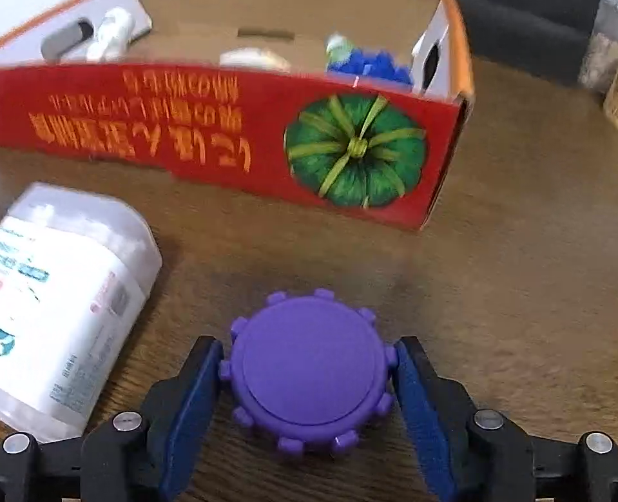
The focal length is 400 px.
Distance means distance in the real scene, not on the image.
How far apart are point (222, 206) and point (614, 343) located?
200 millimetres

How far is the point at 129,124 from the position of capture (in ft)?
0.572

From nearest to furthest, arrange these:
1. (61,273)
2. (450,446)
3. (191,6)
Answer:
1. (450,446)
2. (61,273)
3. (191,6)

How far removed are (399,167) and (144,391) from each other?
0.129m

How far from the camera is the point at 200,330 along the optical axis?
5.63 inches

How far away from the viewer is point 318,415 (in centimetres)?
9.9

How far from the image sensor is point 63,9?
251mm

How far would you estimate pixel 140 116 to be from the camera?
16.8 centimetres

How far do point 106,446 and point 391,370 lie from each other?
80 millimetres

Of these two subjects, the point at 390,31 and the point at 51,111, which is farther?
the point at 390,31

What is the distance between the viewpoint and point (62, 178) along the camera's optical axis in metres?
0.198

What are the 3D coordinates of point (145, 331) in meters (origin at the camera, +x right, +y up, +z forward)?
(-0.063, -0.031, 0.141)

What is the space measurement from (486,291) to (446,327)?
29mm

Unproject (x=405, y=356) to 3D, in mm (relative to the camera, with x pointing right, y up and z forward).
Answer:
(27, -30, 106)

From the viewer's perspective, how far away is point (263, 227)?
0.584ft

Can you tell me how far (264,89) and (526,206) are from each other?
0.154 m

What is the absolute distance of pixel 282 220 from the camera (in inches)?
7.14

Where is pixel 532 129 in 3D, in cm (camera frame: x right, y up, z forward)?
(17.0, 9.1, 25.6)

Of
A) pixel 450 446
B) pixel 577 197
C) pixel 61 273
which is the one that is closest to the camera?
pixel 450 446

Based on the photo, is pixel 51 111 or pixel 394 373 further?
pixel 51 111

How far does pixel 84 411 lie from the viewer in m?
0.102

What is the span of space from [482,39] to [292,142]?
12.04 inches

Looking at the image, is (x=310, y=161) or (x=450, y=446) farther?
(x=310, y=161)
